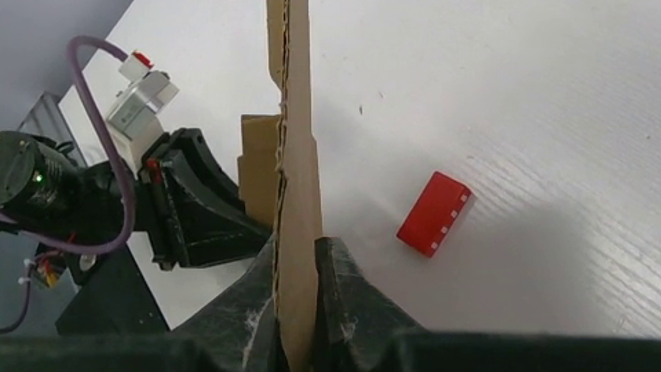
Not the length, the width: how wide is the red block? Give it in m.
about 0.031 m
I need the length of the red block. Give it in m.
about 0.058 m
